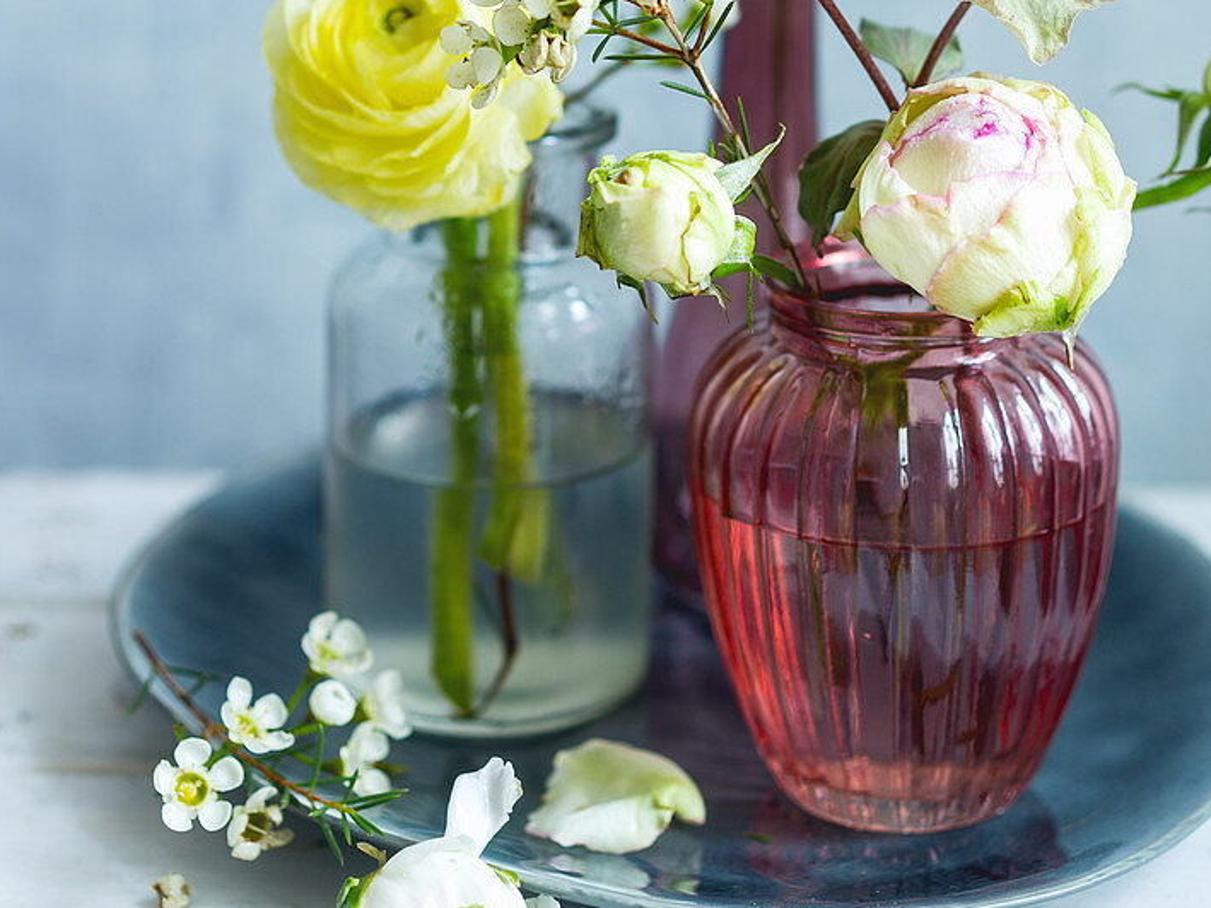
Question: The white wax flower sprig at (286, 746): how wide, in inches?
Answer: Best guess: 2.0 inches.

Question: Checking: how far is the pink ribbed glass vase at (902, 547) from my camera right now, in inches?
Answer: Looks like 18.9 inches.

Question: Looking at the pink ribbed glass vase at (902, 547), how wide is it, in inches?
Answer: Maybe 3.0 inches.

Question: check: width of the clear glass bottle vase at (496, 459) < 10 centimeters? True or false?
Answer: true

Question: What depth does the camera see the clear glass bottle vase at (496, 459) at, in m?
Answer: Around 0.551 meters.

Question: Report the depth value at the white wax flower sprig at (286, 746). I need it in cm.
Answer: 50.0 centimeters from the camera.

